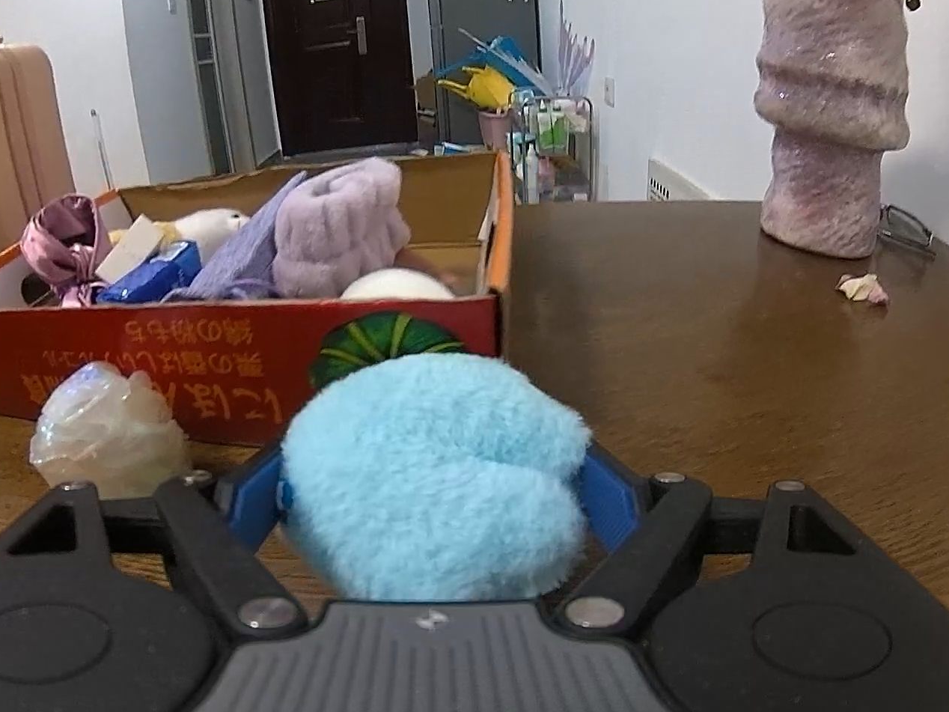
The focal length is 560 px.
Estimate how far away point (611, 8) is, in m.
1.436
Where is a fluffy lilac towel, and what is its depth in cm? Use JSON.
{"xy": [339, 228], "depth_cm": 23.6}
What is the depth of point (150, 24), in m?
2.314
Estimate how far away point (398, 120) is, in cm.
442.4
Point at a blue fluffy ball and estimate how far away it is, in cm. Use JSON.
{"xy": [430, 472], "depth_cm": 11.3}
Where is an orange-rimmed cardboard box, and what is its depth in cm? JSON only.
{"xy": [235, 370], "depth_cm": 20.1}
